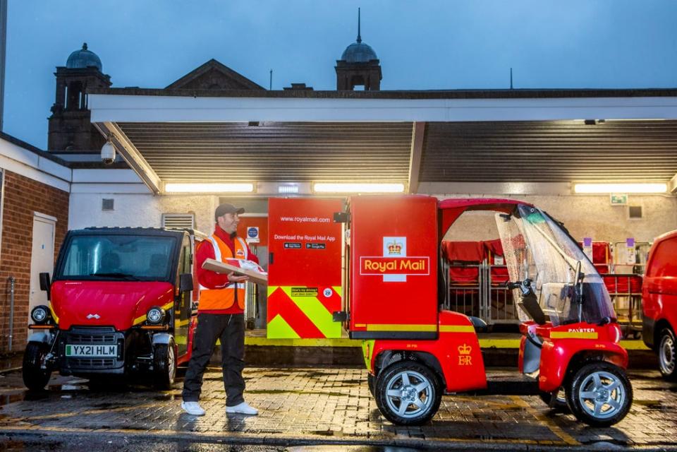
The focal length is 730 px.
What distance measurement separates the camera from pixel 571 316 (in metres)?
7.05

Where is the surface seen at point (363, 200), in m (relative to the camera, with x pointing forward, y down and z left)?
(6.97, -0.24, -0.24)

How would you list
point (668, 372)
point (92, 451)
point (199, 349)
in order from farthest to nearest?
1. point (668, 372)
2. point (199, 349)
3. point (92, 451)

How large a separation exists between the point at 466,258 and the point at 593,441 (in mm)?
7994

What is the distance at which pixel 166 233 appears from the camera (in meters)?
9.95

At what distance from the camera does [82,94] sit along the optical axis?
52562 millimetres

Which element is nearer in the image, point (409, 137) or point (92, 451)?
point (92, 451)

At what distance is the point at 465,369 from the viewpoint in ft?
22.1

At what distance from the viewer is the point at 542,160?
1372 centimetres

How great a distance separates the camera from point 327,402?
803 cm

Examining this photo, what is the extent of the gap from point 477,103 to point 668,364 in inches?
195

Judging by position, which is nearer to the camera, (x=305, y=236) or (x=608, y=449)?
(x=608, y=449)

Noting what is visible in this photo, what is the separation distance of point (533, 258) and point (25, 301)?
382 inches

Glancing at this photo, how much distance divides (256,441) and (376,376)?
4.47ft

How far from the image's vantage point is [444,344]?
6781 millimetres

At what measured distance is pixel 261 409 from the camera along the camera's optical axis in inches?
294

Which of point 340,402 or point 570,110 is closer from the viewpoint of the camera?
point 340,402

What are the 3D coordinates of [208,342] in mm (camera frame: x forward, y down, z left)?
(7031, 1111, 1246)

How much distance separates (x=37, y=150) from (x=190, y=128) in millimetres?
2991

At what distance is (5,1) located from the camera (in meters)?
13.1

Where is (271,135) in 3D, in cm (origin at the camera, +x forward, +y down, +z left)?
(1313, -161, 120)

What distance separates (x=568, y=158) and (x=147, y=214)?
329 inches

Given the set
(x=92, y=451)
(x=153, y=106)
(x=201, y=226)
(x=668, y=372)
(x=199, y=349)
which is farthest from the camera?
(x=201, y=226)
